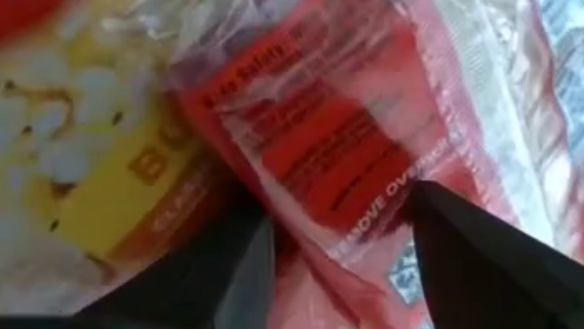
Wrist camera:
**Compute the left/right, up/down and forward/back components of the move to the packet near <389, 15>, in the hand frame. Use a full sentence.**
My fingers reach the packet near <389, 15> once I move 0.5 cm to the right, 3.8 cm up and 0.2 cm back.

